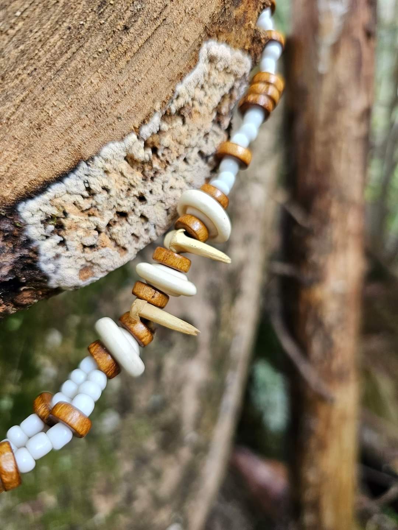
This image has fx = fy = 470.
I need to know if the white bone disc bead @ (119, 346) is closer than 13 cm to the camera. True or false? true
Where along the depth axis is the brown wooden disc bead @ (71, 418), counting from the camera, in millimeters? 87 mm
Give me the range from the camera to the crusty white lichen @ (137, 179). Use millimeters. 94 mm
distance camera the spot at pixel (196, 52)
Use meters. 0.091 m
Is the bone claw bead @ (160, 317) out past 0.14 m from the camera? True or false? false
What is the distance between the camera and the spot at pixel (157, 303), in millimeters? 93 mm
